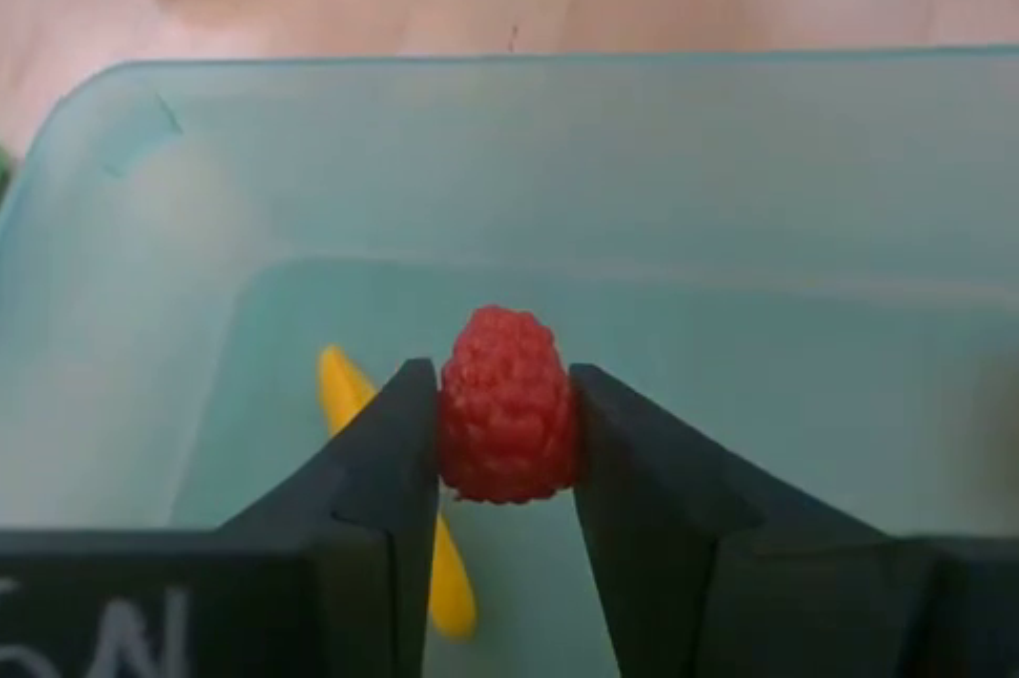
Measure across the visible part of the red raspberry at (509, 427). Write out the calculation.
Actual span ≈ 2.7 cm
Endpoints: (509, 311), (509, 500)
Span in pixels = 500 - 311 = 189 px
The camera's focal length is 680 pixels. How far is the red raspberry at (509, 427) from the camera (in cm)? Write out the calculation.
Distance = focal length · actual span / span in pixels = 680 · 2.7 / 189 = 9.7 cm
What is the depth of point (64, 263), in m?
0.135
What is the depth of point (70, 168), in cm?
13.3
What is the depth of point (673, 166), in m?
0.161
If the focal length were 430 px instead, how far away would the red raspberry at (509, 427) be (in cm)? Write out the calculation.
Distance = focal length · actual span / span in pixels = 430 · 2.7 / 189 = 6.1 cm
